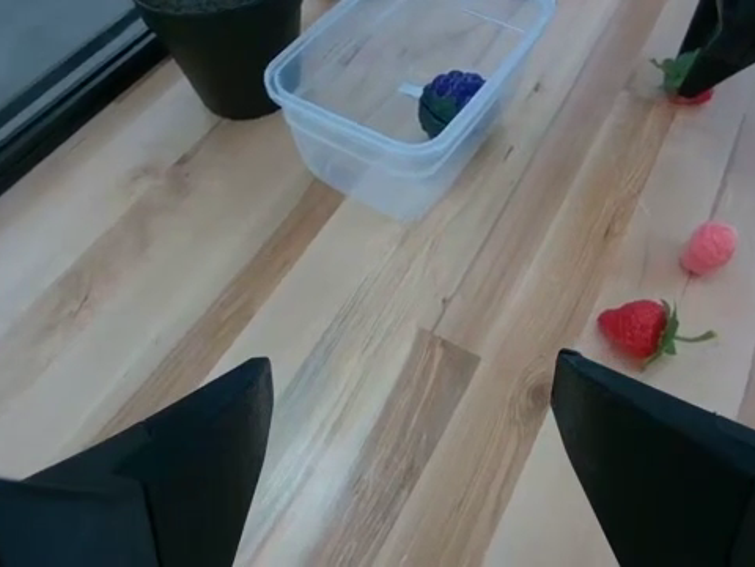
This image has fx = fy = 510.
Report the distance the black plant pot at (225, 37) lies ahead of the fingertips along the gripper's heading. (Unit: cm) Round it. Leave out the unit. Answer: 26
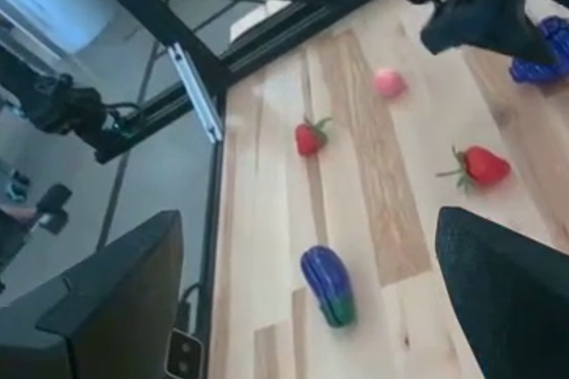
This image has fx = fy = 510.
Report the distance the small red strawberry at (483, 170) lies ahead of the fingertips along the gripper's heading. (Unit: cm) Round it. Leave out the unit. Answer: 27
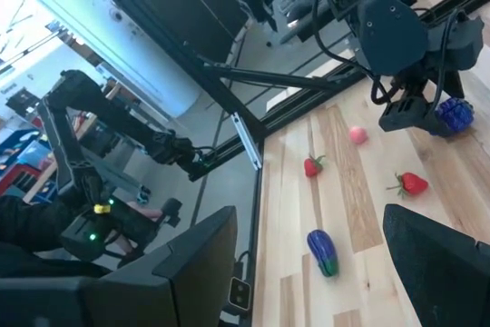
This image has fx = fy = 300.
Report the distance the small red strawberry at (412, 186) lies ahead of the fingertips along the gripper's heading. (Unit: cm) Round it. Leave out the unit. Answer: 27
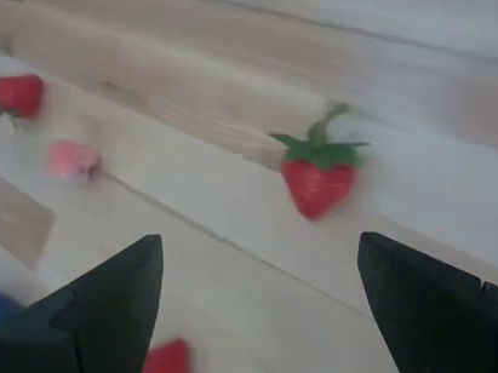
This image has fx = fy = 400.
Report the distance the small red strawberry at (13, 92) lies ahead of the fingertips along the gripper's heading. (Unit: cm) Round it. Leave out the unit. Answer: 18
